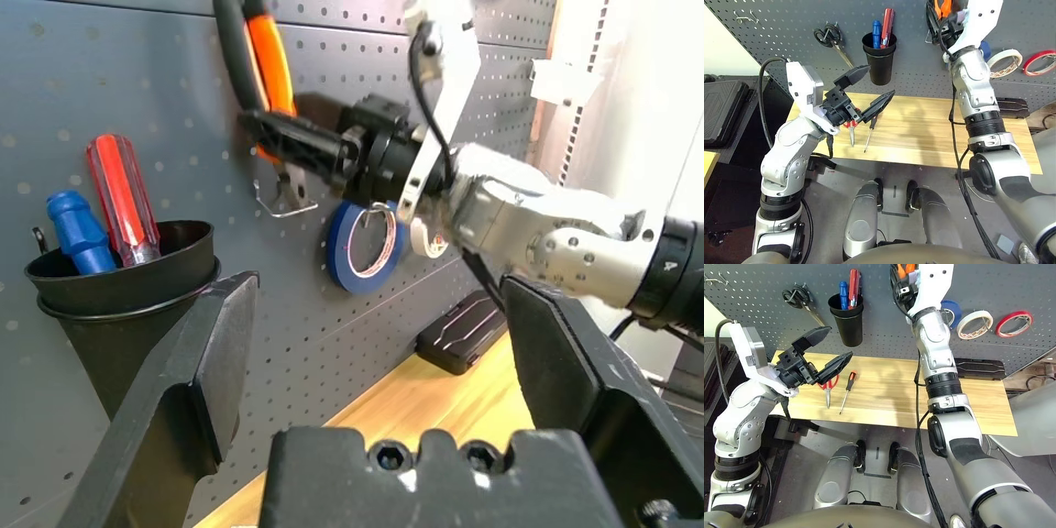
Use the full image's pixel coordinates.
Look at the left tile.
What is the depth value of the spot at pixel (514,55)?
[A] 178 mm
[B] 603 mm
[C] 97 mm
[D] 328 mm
B
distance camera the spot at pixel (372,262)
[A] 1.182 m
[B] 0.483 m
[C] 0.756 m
B
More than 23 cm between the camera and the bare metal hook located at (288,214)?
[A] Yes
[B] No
A
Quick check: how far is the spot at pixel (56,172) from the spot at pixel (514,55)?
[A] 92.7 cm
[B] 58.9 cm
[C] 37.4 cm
B
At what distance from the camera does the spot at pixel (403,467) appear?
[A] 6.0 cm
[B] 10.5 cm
A
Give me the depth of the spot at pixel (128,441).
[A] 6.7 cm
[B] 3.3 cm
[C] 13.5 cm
A
